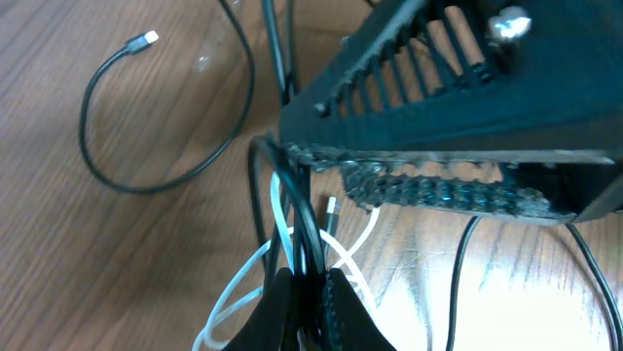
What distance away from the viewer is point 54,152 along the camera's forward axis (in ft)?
0.877

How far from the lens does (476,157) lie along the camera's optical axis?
0.205 ft

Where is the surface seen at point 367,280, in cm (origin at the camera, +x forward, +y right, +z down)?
(24.0, 4.0, 7.9)

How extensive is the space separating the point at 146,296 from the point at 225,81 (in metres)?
0.188

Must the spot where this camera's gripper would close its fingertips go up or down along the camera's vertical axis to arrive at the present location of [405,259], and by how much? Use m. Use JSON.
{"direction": "down", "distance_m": 0.031}

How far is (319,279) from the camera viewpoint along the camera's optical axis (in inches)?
3.50

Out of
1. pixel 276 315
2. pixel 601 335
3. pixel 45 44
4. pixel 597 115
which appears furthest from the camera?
pixel 45 44

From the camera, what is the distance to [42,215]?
254 mm

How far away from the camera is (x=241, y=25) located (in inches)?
11.79

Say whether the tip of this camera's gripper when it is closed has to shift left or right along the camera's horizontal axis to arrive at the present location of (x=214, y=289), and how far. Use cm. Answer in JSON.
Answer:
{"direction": "left", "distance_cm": 7.5}

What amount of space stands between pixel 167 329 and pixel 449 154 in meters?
0.246

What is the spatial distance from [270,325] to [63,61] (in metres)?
0.347

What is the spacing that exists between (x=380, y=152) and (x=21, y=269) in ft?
1.006

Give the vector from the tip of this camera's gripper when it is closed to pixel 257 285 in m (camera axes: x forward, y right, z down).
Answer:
(0.145, -0.042, 0.049)

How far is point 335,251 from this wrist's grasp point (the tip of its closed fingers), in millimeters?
148

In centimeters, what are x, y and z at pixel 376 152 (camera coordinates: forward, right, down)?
(7.4, 1.4, -0.5)

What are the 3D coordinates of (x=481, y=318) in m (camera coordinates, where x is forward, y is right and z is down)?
(0.233, 0.124, 0.106)

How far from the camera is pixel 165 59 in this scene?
29.0cm

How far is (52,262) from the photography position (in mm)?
245

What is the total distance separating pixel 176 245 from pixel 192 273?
2.6cm

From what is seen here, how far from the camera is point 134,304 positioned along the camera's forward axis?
23.7cm

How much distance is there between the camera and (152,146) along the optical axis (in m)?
0.268

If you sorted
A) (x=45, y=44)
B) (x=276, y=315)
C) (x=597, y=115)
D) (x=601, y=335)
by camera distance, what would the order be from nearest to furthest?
(x=597, y=115) → (x=276, y=315) → (x=601, y=335) → (x=45, y=44)

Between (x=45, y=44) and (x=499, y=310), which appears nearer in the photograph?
(x=499, y=310)

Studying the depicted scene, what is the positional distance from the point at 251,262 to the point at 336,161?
0.172 m

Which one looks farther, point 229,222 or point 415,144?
point 229,222
